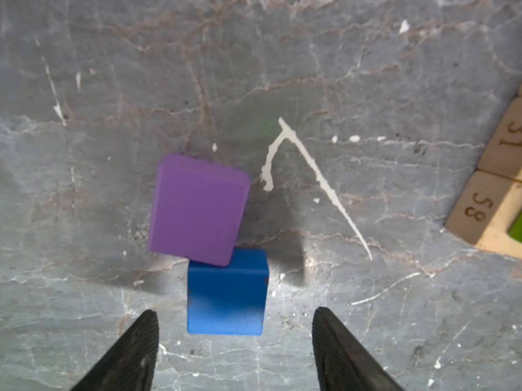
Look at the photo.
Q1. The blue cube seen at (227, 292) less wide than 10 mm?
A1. no

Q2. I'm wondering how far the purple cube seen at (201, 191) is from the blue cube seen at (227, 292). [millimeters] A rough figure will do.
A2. From the blue cube seen at (227, 292) to the purple cube seen at (201, 191) it is 38 mm.

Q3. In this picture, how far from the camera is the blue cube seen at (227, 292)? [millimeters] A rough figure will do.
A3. The blue cube seen at (227, 292) is at a depth of 89 mm.

